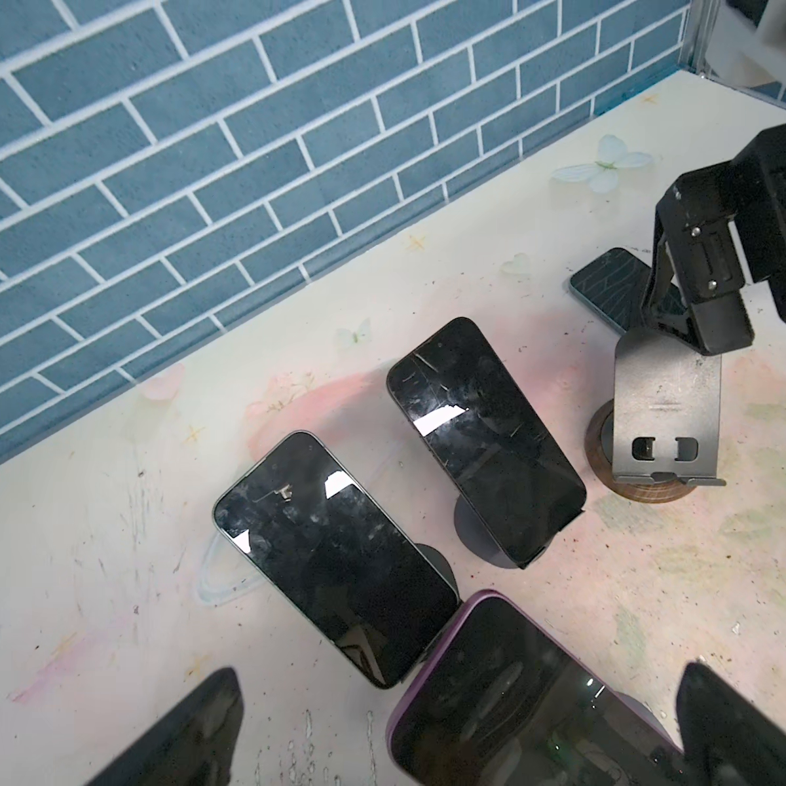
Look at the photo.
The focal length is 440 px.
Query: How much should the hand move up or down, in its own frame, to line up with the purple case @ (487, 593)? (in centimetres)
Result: down by 4.9 cm
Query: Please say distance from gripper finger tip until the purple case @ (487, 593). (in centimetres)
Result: around 8.9 cm
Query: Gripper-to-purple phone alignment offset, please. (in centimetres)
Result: right by 2.1 cm, then down by 8.8 cm
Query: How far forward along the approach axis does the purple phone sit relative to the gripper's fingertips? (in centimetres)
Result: around 4.9 cm
